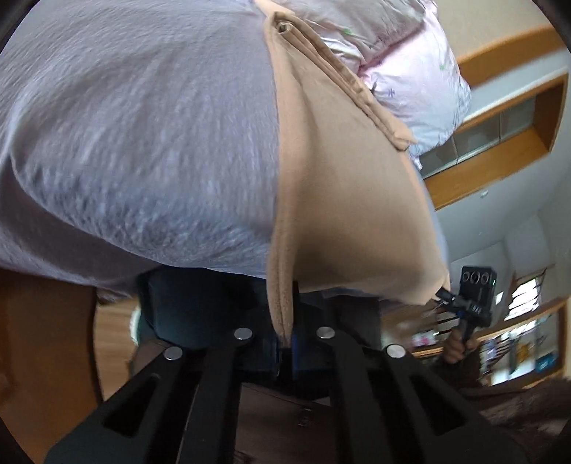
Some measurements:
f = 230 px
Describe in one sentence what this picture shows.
A dark gripper is at the edge of a bed where a tan cloth is draped over the bedding, with another gripper held by a hand on the right.
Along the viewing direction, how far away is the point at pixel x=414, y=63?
I'd estimate 0.397 m.
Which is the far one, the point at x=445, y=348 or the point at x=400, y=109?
The point at x=400, y=109.
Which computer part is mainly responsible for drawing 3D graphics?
The graphics card (GPU)
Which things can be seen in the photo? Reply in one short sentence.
There are patterned pillows, a tan cloth, blue-grey bedding, dark grippers, a hand and some wood-trimmed furniture.
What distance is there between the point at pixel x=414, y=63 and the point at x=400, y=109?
Best guess: 0.150 m.
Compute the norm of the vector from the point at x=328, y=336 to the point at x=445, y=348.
It's about 0.462 m.
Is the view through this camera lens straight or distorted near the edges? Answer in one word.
Distorted
